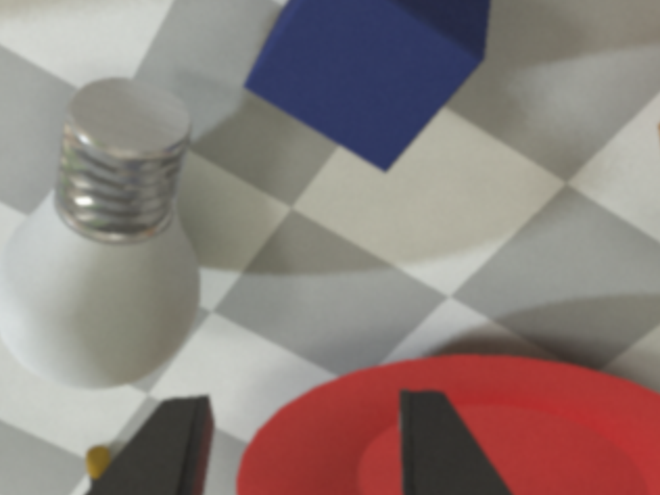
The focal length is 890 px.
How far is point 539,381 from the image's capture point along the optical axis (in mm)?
231

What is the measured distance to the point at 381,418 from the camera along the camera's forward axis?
26.4cm

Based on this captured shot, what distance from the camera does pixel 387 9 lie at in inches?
5.88

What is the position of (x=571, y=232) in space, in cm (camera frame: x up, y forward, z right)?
(0.4, 21.5, 5.9)

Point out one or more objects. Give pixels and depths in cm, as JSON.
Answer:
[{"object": "cube", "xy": [374, 36], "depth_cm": 15.3}, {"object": "bulb", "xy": [105, 245], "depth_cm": 19.4}, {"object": "plate", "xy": [571, 460], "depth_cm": 26.7}]

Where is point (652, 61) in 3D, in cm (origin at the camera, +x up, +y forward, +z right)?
(3.9, 18.1, 6.8)

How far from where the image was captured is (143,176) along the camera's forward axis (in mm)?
186

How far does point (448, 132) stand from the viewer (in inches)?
7.97

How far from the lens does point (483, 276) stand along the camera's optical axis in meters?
0.230

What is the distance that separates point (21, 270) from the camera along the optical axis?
20.3 centimetres

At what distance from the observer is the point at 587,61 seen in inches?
7.22
